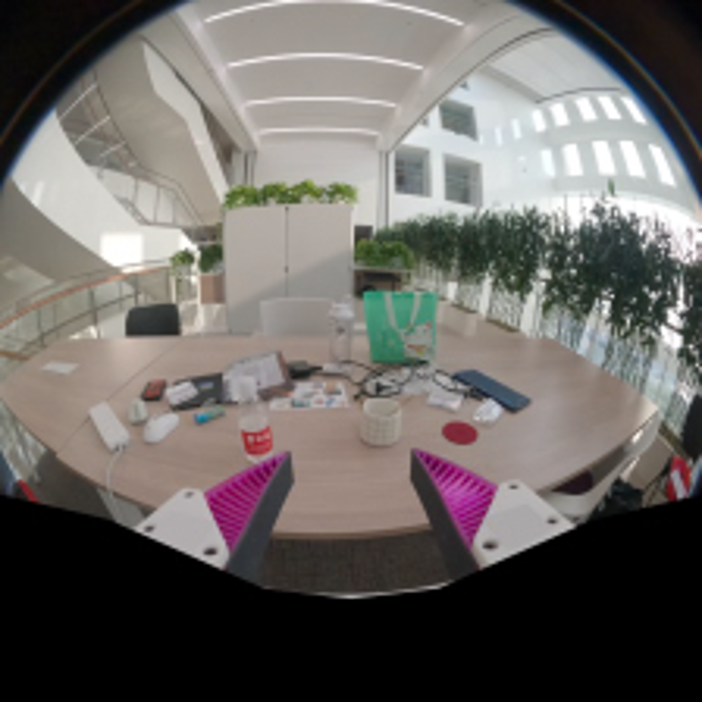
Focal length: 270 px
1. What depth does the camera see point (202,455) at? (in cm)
46.6
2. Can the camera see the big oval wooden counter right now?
Yes.
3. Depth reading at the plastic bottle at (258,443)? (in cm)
45.3
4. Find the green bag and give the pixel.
(399,324)
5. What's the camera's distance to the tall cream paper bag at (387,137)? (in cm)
Can't see any tall cream paper bag.
